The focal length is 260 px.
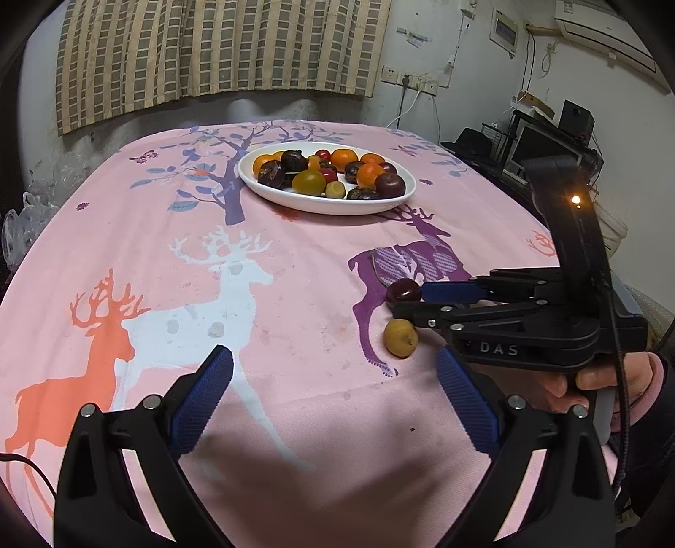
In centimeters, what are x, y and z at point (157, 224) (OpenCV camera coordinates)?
(-20.4, -6.1, 24.7)

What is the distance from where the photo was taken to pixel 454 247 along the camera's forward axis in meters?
0.292

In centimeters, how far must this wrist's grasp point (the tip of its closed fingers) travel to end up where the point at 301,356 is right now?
4.8

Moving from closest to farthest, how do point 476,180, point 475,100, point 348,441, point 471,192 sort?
point 348,441, point 471,192, point 476,180, point 475,100

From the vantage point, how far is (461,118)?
45.46 inches

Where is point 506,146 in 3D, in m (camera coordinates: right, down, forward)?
(1.064, -0.805, 1.190)

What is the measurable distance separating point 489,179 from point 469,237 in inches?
38.78

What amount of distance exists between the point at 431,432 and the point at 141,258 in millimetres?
288

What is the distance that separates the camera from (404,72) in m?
0.937

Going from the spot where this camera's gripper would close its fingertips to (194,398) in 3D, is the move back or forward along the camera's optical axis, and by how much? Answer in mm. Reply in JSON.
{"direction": "back", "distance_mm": 55}

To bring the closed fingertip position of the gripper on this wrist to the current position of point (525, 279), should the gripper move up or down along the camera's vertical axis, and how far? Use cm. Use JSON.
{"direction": "up", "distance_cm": 3.3}

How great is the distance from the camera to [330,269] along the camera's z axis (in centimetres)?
23.3

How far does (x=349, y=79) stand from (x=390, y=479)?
1168 millimetres

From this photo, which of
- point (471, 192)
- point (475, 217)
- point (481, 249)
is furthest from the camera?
point (471, 192)

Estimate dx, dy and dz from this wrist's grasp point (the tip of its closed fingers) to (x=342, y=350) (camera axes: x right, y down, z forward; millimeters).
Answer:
(6, 16, 47)

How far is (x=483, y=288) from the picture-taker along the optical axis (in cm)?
18.1

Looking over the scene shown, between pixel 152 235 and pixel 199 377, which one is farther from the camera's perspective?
pixel 152 235

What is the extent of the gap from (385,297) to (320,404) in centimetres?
11.0

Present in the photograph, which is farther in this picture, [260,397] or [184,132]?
[184,132]

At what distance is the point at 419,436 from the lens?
0.436ft

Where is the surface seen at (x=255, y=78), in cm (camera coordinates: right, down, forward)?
(-30.7, -78.1, 76.5)

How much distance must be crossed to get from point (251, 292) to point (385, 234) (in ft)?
0.528

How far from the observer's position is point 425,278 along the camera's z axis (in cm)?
24.3

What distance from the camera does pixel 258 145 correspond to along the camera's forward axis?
458 mm

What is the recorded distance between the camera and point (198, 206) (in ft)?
0.937

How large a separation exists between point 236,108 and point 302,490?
1.182 m
